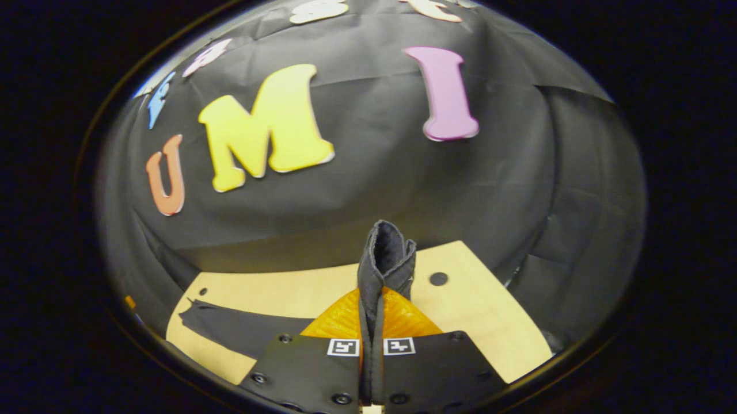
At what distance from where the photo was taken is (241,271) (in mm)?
562

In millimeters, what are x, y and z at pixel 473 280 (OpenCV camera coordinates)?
(267, 201, 396)

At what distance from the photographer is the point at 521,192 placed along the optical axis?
18.68 inches

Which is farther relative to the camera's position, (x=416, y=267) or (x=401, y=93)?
(x=416, y=267)

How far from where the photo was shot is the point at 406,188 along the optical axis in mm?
450

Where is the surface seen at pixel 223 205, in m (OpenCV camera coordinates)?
(-0.443, -0.021, 0.434)

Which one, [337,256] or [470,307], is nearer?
[470,307]

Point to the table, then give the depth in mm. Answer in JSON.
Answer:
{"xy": [490, 322], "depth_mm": 265}

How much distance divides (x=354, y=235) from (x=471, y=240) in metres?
0.39

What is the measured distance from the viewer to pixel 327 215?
45.9 centimetres

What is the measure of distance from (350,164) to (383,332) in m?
0.39

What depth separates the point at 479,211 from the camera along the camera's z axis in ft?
1.65

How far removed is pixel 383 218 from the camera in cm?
48.2

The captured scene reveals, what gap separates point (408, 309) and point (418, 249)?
47.6 cm

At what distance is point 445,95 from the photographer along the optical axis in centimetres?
35.3

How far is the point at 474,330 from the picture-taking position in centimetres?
26.4

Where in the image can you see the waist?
[387, 256]

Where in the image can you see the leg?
(241, 328)

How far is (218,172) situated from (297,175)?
26.7 cm
